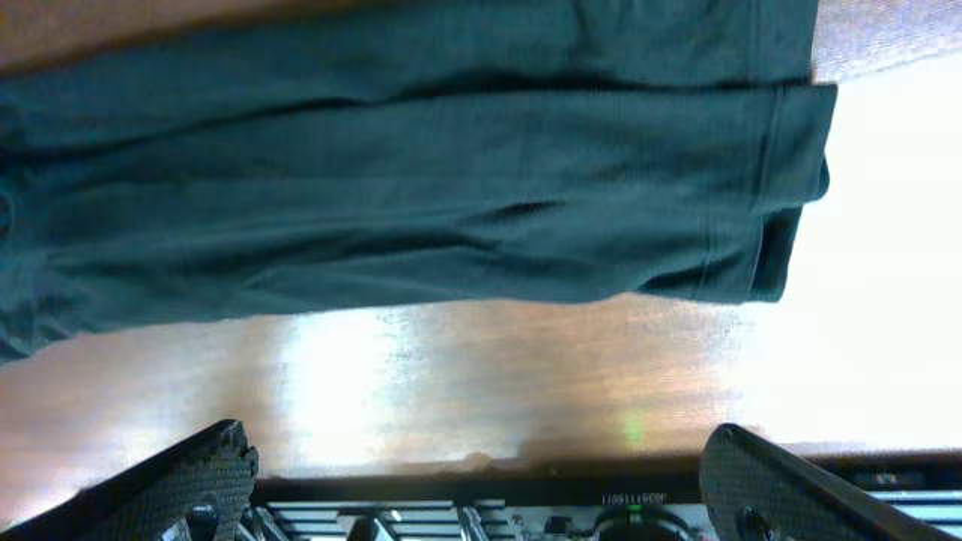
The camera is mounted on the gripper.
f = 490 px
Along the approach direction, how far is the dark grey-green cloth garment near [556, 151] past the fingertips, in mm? 161 mm
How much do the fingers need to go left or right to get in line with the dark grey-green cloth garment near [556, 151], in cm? right 3.7 cm
